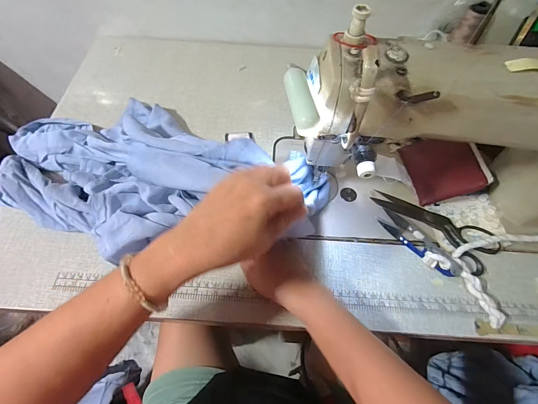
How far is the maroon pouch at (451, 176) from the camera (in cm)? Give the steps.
Opposite edges: (411, 182), (480, 153)
Actual size ~ 11.0 cm
Size in the image = sqrt((480 - 411)**2 + (182 - 153)**2) = 75 px
Focal length ~ 300 px
Depth = focal length * actual size / size in the image = 300 * 11.0 / 75 = 44.0 cm
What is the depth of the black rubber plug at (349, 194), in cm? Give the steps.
Opposite edges: (339, 194), (357, 194)
Actual size ~ 2.6 cm
Size in the image = 357 - 339 = 18 px
Depth = focal length * actual size / size in the image = 300 * 2.6 / 18 = 43.3 cm
